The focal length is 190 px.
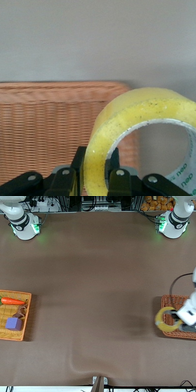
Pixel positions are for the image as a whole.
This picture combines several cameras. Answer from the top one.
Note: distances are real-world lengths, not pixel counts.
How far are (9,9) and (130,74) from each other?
0.260 meters

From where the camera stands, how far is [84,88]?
0.307 metres

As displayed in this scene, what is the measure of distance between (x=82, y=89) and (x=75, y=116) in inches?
3.12

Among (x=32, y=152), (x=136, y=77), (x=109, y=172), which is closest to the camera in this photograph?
(x=109, y=172)

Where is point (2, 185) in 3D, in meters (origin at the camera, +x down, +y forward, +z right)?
(0.048, 0.109, -0.052)

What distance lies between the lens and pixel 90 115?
1.197 feet

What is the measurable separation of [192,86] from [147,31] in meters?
0.133

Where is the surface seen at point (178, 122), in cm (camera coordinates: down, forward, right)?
(1.6, 12.0, 5.2)

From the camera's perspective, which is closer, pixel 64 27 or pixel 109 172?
pixel 109 172

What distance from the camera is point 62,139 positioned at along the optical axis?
1.237ft

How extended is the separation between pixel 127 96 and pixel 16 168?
33.9cm

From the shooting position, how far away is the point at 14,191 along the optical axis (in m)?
0.104

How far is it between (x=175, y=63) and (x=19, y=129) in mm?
325

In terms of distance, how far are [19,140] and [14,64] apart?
147 millimetres

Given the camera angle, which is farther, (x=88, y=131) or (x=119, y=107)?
(x=88, y=131)

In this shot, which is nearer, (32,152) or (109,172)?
(109,172)

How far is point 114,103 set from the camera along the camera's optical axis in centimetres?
15.2

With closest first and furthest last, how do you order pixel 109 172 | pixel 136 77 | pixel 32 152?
pixel 109 172 < pixel 136 77 < pixel 32 152

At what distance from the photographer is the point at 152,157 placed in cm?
36.6

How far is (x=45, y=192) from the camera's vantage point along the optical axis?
0.096 m

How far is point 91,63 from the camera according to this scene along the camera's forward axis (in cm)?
35.9

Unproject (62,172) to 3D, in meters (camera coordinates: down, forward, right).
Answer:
(0.046, 0.121, -0.022)

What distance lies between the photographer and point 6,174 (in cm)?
39.6
